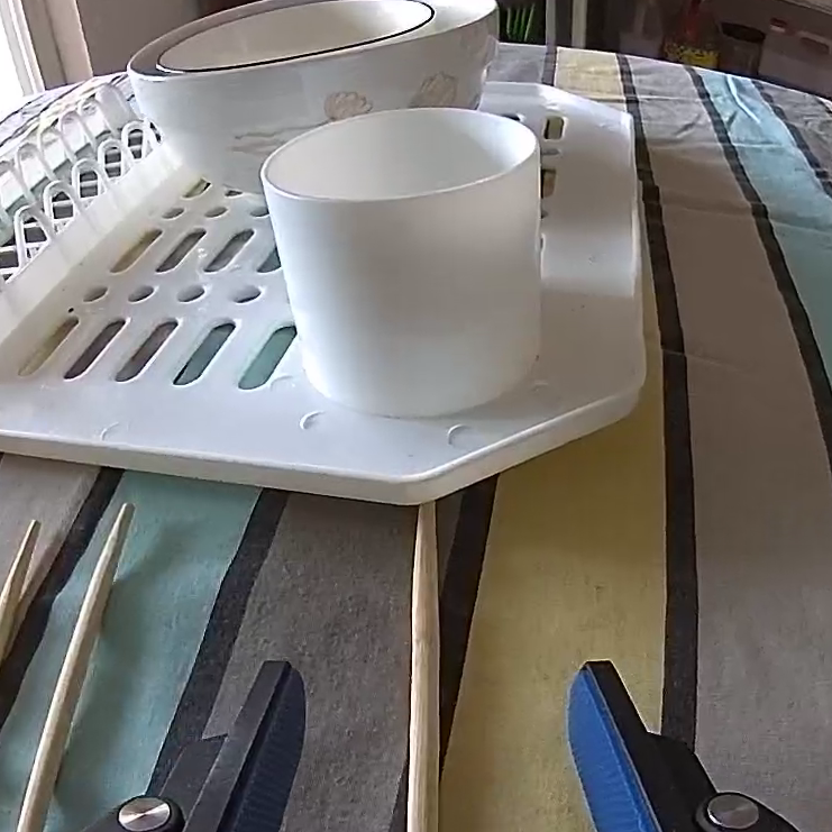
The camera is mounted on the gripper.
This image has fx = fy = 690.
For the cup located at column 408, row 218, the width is 6.1 cm.
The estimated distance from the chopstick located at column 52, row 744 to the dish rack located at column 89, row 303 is 17.1 cm.
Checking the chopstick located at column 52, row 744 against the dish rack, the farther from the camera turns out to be the dish rack.
